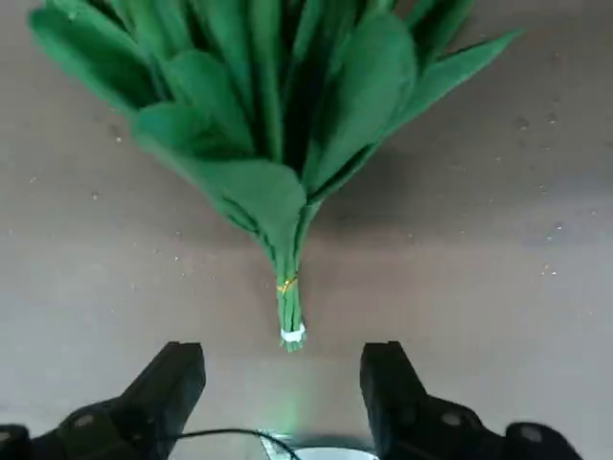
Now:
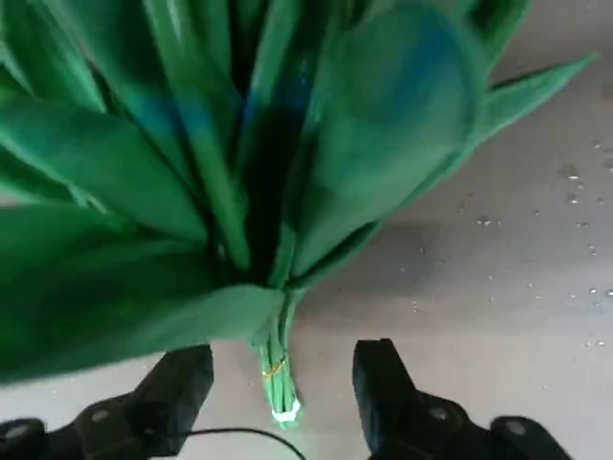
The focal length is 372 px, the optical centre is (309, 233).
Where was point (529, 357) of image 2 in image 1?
[495, 285]
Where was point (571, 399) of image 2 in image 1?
[530, 324]
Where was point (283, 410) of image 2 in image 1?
[291, 330]
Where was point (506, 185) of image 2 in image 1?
[471, 133]
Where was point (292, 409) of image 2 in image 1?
[299, 330]
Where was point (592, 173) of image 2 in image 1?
[536, 124]
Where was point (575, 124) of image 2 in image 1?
[521, 84]
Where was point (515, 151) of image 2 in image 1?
[477, 106]
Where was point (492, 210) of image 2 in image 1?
[461, 153]
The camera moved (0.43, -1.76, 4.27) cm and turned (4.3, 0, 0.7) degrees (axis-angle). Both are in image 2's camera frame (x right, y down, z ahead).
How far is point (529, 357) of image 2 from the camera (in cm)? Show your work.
Same point in image 1: (495, 285)
Lens distortion: small
Corrected for the turn = (495, 285) rotated by (-4.3, 0, -0.7) degrees = (498, 311)
Parallax in y = 311 - 357 = -46 px
Pixels from centre = 311 - 233 = 78 px
Depth = (focal length * move down - pixels from centre * move ahead) / parallax = (372 * (-1.76) - 78 * 4.27) / (-46) = (-654.72 - 333.06) / (-46) = -987.78 / (-46) = 21.5 cm
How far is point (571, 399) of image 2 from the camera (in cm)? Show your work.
Same point in image 1: (530, 324)
Lens distortion: small
Corrected for the turn = (530, 324) rotated by (-4.3, 0, -0.7) degrees = (536, 351)
Parallax in y = 351 - 399 = -48 px
Pixels from centre = 351 - 233 = 118 px
Depth = (focal length * move down - pixels from centre * move ahead) / parallax = (372 * (-1.76) - 118 * 4.27) / (-48) = (-654.72 - 503.86) / (-48) = -1158.58 / (-48) = 24.1 cm
